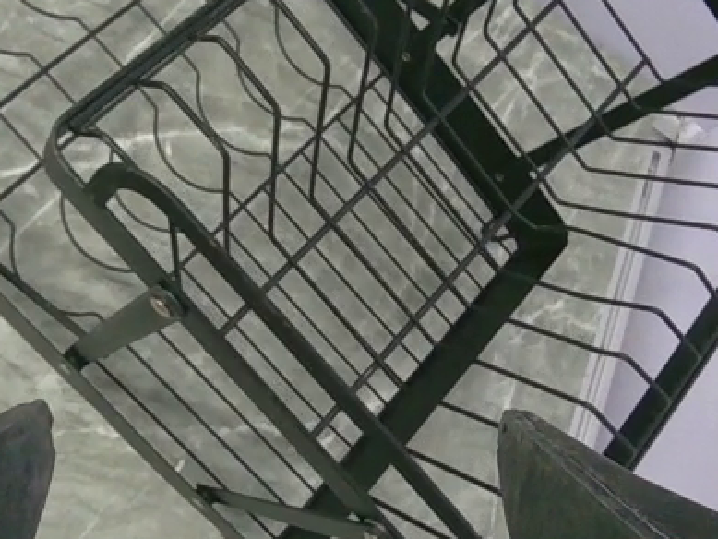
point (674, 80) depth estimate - 15.5 inches
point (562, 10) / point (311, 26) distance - 8.8 inches
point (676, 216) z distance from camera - 26.8 inches
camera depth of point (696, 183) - 25.6 inches
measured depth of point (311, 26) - 20.6 inches
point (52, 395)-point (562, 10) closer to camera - point (52, 395)
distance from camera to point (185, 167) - 18.5 inches
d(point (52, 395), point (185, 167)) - 6.0 inches
